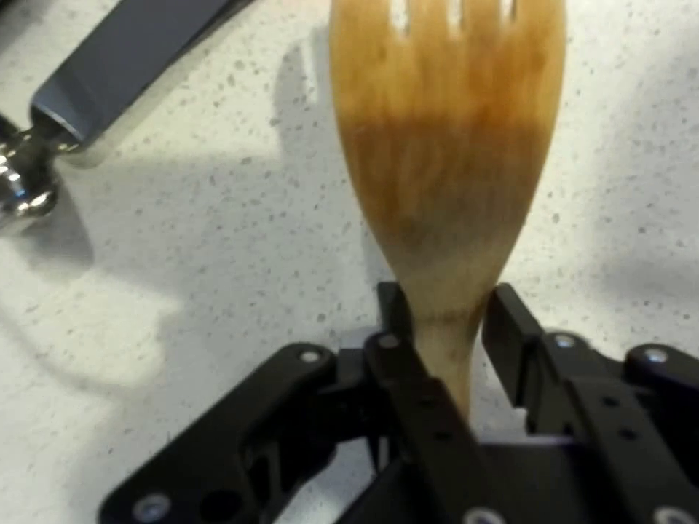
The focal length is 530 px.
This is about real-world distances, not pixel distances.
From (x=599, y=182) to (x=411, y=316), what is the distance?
0.365 ft

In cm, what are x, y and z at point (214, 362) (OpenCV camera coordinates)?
(-6.4, 4.8, 25.3)

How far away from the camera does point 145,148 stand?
0.22 m

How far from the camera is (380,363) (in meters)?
0.12

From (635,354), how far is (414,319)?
0.06 meters

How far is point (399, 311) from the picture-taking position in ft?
0.48

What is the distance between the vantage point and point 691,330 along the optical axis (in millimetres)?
233

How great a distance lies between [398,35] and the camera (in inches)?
4.87

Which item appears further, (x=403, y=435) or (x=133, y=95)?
(x=133, y=95)

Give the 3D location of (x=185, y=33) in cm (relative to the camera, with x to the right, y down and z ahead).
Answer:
(-6.2, -8.6, 20.1)

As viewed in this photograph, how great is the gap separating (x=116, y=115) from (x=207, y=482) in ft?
0.57

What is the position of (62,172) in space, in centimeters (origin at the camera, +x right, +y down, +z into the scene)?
(-12.3, -3.8, 22.7)

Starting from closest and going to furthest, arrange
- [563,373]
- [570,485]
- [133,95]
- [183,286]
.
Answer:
[570,485] < [563,373] < [133,95] < [183,286]

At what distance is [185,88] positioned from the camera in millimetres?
214

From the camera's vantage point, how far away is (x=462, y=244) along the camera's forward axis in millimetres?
145

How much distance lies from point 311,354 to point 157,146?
0.468 ft

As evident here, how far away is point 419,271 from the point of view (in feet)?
0.49

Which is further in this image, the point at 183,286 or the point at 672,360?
the point at 183,286

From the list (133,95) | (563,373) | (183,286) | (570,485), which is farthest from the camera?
(183,286)

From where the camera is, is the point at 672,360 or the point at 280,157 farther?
the point at 280,157

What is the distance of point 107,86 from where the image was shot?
0.681 feet

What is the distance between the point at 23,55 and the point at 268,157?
4.12 inches

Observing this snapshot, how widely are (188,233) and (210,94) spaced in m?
0.06
